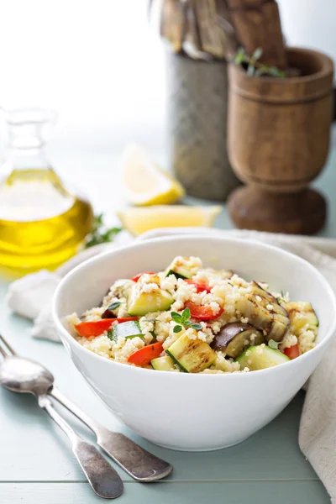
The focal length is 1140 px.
From this vantage point, how far off is the grilled eggplant piece located at (x=264, y=312) (cm)?

68.0 centimetres.

How much is the distance from the spot at pixel (x=17, y=323) to the grilled zucchini slice located at (x=261, y=358) (cm)?

22.4 centimetres.

How much deeper does the metal utensil holder located at (x=199, y=127) sit in the image than the red bell pepper piece located at (x=98, y=326) (cm)?

27.2 centimetres.

Compute the depth of the fresh thyme sprig located at (x=256, y=65) in camera coordinates. I need it in cm.

87.4 centimetres.

What distance is the spot at pixel (x=295, y=115) from the camera at (cm)?

85.6 centimetres.

Tell me the distance between the metal utensil holder located at (x=199, y=127) and the red bell pepper piece located at (x=98, y=326). I need it in cm.

31.9 centimetres.

What's the spatial distance between the grilled eggplant piece located at (x=264, y=312) and the fresh thyme sprig located at (x=256, y=65) (cm)?

26.5 centimetres.

Depth to the grilled zucchini slice located at (x=261, y=358), please. I need it in cm.

65.9 centimetres.

